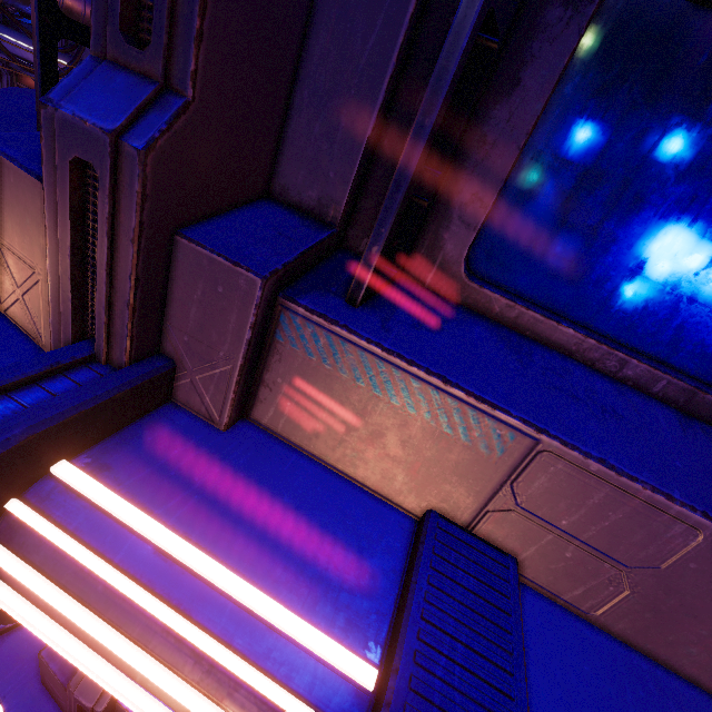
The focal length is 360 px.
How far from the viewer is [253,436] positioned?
5.32 feet

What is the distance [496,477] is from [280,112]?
1728mm

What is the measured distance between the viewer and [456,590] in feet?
4.09

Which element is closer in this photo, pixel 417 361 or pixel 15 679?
pixel 417 361

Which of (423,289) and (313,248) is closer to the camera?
(313,248)

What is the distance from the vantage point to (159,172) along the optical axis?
1.12m

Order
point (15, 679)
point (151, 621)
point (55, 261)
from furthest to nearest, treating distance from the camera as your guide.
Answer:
point (15, 679)
point (55, 261)
point (151, 621)

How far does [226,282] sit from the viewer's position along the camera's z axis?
4.25ft

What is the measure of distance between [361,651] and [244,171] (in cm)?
177

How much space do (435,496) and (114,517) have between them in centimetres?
116

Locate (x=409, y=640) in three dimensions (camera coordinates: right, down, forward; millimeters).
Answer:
(160, 842, 1055)

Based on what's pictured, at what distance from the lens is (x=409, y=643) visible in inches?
41.3

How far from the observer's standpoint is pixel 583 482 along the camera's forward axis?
125 centimetres

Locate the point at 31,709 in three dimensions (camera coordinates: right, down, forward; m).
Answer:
(-3.39, 3.69, 3.72)

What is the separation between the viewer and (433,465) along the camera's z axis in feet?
4.72

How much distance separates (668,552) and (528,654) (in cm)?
60

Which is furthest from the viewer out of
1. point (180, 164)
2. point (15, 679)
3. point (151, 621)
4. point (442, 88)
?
point (15, 679)

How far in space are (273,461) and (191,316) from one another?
0.69 meters

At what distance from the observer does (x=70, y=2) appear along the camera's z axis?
1176 centimetres

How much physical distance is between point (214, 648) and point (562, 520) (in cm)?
123

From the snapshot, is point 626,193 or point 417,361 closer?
point 417,361

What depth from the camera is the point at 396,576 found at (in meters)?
1.31

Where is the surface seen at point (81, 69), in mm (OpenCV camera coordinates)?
(-875, -914, 1136)
